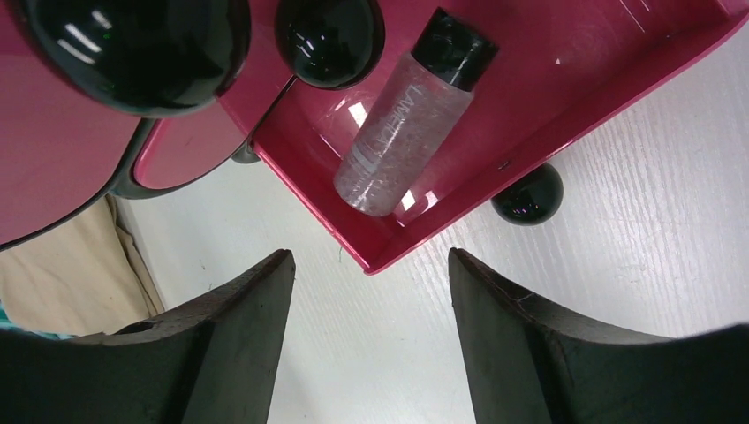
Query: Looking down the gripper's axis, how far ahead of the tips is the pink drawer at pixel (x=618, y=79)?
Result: Still 5.7 centimetres.
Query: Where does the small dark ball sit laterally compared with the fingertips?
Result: Close to 6.9 centimetres to the right.
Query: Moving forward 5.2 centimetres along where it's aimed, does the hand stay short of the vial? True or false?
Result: False
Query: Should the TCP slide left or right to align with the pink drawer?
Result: It's right for the pink drawer.
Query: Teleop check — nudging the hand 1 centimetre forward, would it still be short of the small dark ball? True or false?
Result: True
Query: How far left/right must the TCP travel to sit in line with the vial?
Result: From here, 1.2 centimetres to the right.
